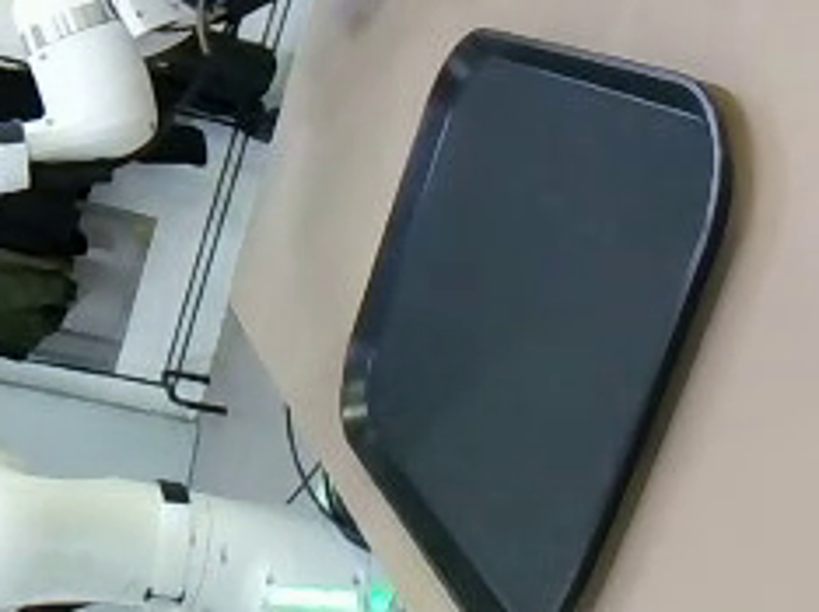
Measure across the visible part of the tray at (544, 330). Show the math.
True size ≈ 26.5 cm
Edges: (443, 581), (611, 62)
Apparent size = √((611 − 443)² + (581 − 62)²) = 546 px
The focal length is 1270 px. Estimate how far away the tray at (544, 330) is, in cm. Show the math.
Distance from the camera = focal length × true size ÷ apparent size = 1270 × 26.5 ÷ 546 = 61.6 cm
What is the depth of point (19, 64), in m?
3.92
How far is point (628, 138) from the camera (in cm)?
54.9
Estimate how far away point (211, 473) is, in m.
4.46
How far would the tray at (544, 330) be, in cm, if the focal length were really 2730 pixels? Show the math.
Distance from the camera = focal length × true size ÷ apparent size = 2730 × 26.5 ÷ 546 = 132.5 cm
